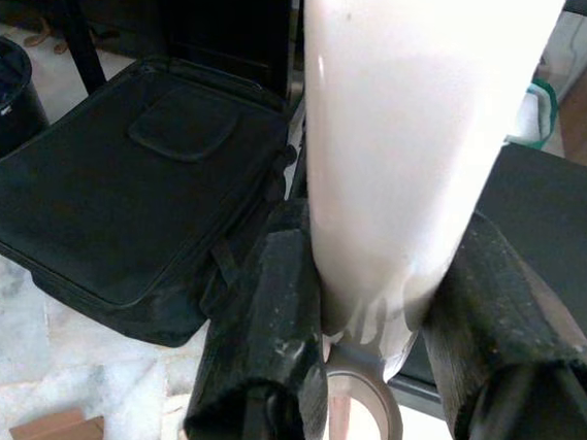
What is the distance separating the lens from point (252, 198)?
2.402 ft

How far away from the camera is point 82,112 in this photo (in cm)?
78.0

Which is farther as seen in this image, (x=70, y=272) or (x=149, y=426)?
(x=149, y=426)

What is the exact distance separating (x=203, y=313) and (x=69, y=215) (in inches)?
10.97

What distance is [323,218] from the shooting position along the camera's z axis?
0.061 m

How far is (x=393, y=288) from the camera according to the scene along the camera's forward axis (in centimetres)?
6.4

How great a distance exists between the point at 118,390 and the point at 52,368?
0.128 m

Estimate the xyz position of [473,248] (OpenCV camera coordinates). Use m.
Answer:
(0.029, 0.005, 0.066)

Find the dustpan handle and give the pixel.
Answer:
(415, 122)

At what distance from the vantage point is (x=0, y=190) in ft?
2.142

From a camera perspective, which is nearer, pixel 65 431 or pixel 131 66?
pixel 65 431

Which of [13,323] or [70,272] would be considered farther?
[13,323]

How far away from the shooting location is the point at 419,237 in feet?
0.187

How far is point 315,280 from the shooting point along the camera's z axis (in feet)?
0.216

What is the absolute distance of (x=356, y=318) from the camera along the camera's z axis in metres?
0.072

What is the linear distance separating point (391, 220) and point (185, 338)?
78.8 centimetres

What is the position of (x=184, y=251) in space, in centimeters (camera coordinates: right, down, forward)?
(-16.1, 4.7, 62.2)

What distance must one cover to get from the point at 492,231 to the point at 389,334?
1.01 inches
